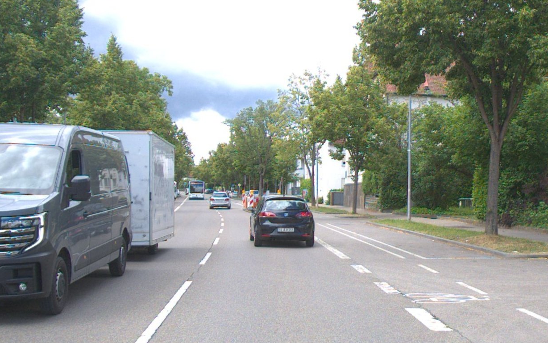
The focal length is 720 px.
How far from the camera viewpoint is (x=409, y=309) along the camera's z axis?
9.49 meters

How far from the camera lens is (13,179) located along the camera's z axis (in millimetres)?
11094

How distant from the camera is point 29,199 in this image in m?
9.42

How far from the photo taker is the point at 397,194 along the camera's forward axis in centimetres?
5171

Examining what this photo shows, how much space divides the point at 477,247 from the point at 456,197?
33642 millimetres

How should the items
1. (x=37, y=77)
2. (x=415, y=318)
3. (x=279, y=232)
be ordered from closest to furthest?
(x=415, y=318) < (x=279, y=232) < (x=37, y=77)

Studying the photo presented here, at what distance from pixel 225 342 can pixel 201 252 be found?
11.7 m

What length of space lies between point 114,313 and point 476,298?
5.20 meters

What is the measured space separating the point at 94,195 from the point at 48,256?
1.31 m

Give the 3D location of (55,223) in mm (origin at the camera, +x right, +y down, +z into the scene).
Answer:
(-2694, 614, 9222)

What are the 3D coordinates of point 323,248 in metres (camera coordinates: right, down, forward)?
(1.41, 2.08, 20.40)

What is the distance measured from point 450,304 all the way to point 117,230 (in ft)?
19.2

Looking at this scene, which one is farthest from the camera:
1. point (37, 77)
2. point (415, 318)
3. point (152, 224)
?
point (37, 77)

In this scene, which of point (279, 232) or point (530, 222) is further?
point (530, 222)

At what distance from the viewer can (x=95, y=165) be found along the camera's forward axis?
1118 centimetres

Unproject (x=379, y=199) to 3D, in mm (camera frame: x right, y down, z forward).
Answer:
(7729, 1969, 52495)

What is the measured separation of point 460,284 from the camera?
1222 cm

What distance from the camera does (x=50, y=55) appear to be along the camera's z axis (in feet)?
105

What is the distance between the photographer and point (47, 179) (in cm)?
1095

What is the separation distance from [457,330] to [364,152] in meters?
38.7

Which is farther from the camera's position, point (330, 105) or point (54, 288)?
point (330, 105)

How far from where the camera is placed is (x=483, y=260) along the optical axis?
1654 cm

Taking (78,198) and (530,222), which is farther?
(530,222)
